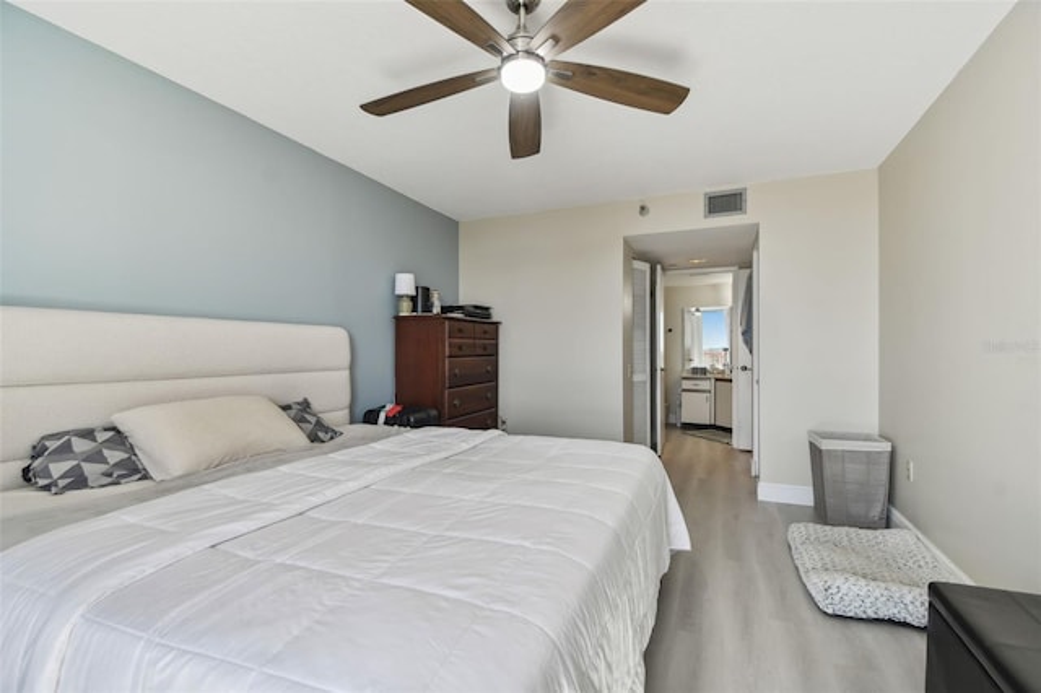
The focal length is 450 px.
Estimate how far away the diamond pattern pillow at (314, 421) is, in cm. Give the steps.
Edge pixels: (290, 402), (331, 441)
True span ≈ 31.3 cm
Span in pixels = √((331 - 290)² + (441 - 402)²) = 57 px
Distance from the camera = focal length · true span / span in pixels = 450 · 31.3 / 57 = 247.1 cm
